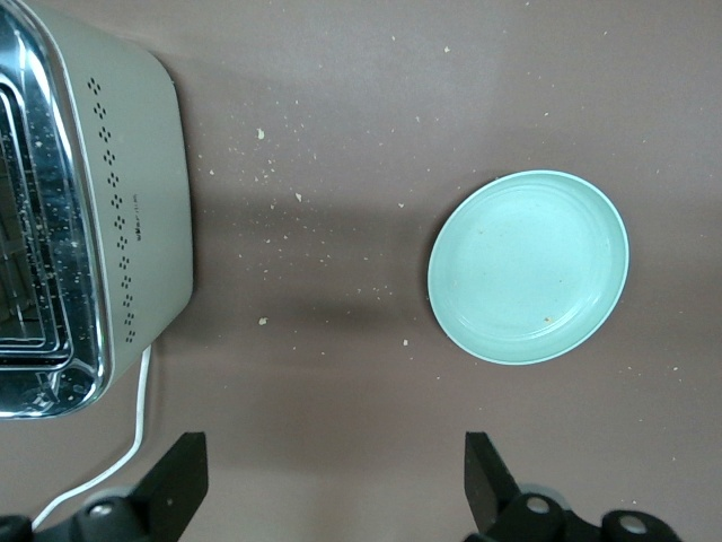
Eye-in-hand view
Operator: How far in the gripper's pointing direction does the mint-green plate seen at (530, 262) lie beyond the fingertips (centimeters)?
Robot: Roughly 28.3 centimeters
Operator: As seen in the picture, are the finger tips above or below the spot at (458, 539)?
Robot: Above
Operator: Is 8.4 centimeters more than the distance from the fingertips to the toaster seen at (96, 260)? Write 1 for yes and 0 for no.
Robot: 0
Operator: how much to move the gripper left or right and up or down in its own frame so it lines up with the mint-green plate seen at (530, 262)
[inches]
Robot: Right by 7.0 inches, up by 2.0 inches
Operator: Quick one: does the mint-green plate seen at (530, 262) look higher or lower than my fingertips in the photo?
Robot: Higher
